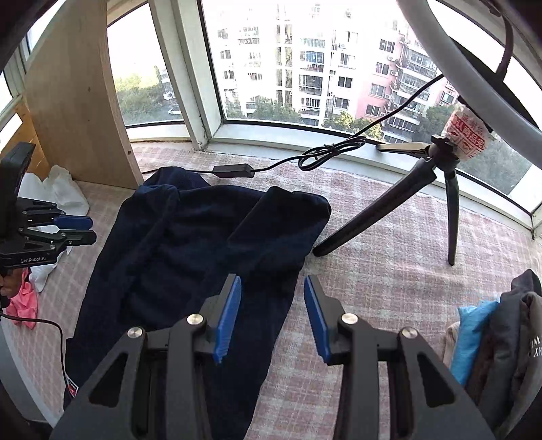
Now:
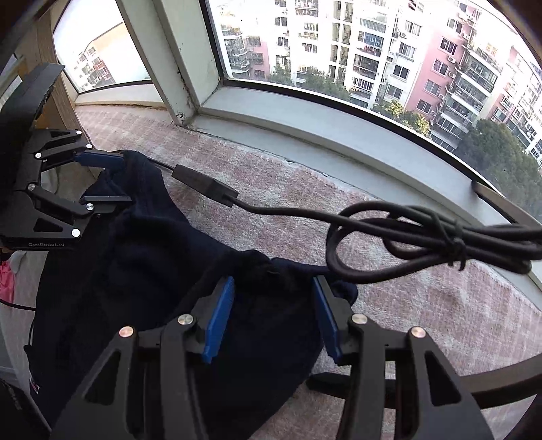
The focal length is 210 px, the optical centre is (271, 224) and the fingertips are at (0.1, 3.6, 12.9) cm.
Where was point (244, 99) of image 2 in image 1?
[238, 130]
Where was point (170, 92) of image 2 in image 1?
[194, 128]
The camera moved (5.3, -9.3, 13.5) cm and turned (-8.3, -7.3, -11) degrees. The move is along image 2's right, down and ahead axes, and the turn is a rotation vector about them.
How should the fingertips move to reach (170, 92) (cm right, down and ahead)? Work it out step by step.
In image 1: (194, 128)
Lens distortion: too large to triangulate
Depth by eye: about 17.7 cm
Right of the camera: about -11.1 cm
Down from the camera: about -14.6 cm
Offset = (right, down, depth) - fingertips = (-11.1, -14.6, 17.7) - (0.1, 3.6, 12.9) = (-11.2, -18.2, 4.8) cm
Is that point where the fingertips would close? no
